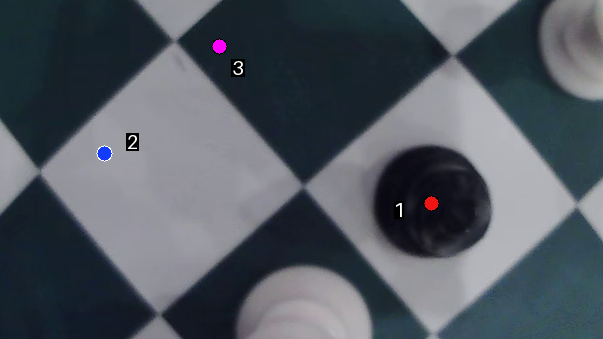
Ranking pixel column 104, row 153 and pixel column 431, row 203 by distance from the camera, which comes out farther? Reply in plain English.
Of pixel column 104, row 153 and pixel column 431, row 203, the one sitting further away is pixel column 104, row 153.
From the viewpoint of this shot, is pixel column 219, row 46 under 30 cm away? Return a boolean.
True
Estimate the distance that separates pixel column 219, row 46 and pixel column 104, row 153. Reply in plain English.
Pixel column 219, row 46 and pixel column 104, row 153 are 3.0 cm apart.
